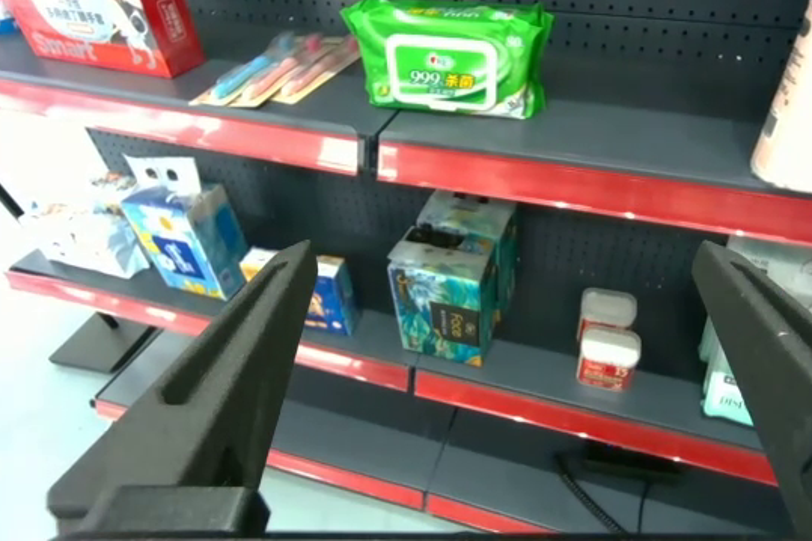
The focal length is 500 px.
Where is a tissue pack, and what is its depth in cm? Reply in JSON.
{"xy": [186, 225], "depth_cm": 74.8}
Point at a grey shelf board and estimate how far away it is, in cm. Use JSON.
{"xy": [342, 413], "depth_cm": 107.9}
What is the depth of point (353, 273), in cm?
91.4
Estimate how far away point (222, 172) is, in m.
0.973
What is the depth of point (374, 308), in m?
0.862
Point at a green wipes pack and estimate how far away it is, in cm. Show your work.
Position in the image: (449, 51)
Edge pixels: (362, 55), (538, 62)
Size in pixels = sqrt((538 - 362)^2 + (62 - 55)^2) = 176 px
Real size: about 18.4 cm
Depth = focal length * real size / size in pixels = 500 * 18.4 / 176 = 52.3 cm
